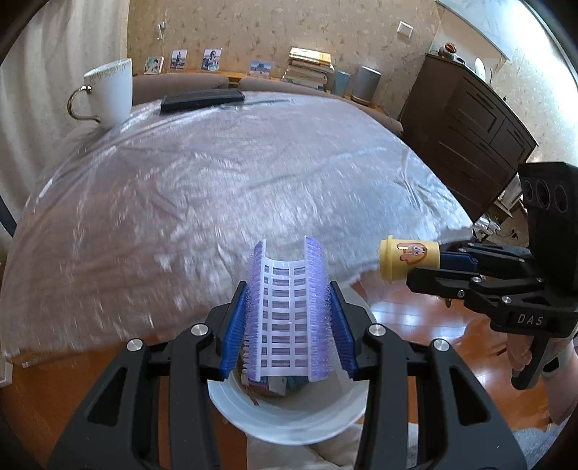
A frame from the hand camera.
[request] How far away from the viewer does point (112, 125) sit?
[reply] About 25.2 centimetres.
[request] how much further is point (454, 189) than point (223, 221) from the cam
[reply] Around 79.7 centimetres deeper.
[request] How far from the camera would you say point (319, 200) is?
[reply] I'd say 22.6 centimetres.
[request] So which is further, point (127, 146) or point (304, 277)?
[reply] Point (127, 146) is deeper.
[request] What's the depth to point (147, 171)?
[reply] I'd say 20.6 centimetres.
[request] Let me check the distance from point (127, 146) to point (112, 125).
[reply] My estimate is 10.2 centimetres.
